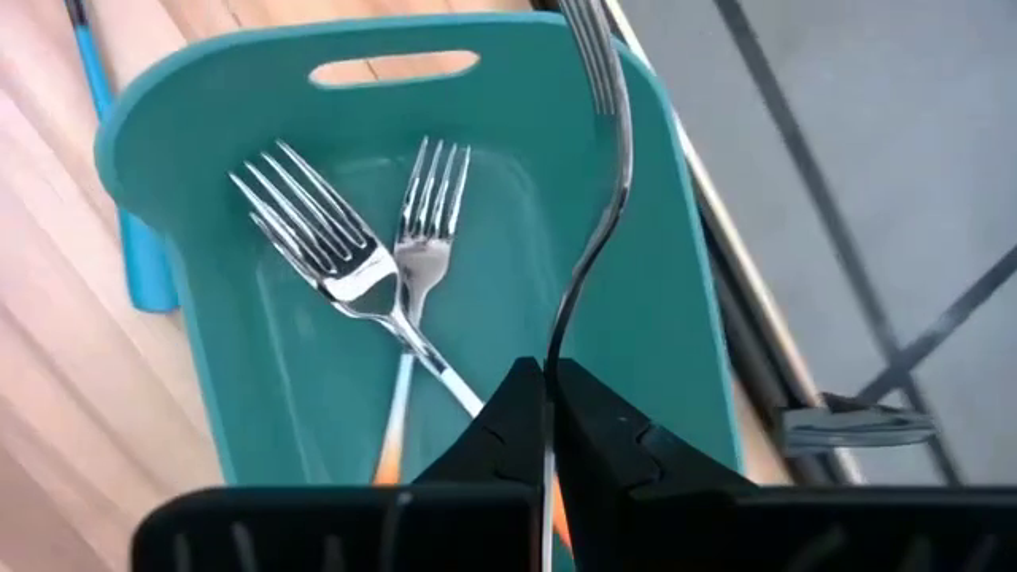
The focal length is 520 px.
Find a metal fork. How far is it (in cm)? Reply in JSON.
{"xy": [309, 221], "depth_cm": 17.6}
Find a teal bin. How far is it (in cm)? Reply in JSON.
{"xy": [294, 363], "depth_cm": 18.9}
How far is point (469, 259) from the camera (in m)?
0.209
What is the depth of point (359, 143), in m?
0.183
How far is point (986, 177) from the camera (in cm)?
122.3
